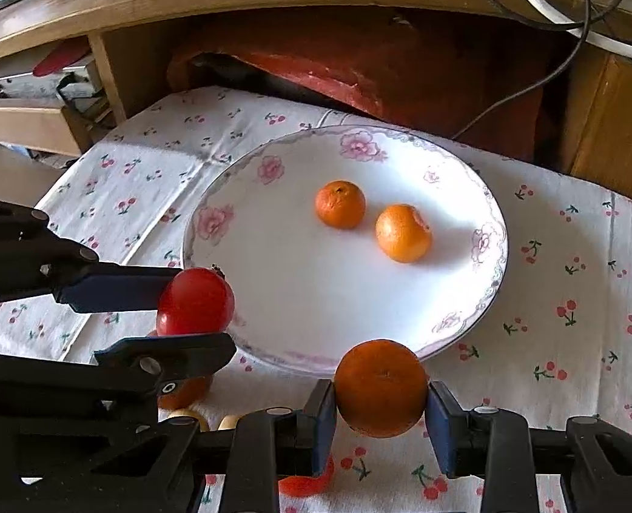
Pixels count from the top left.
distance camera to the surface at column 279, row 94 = 397 millimeters
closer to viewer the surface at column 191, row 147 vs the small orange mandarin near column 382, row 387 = The small orange mandarin near column 382, row 387
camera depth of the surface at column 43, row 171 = 637 millimeters
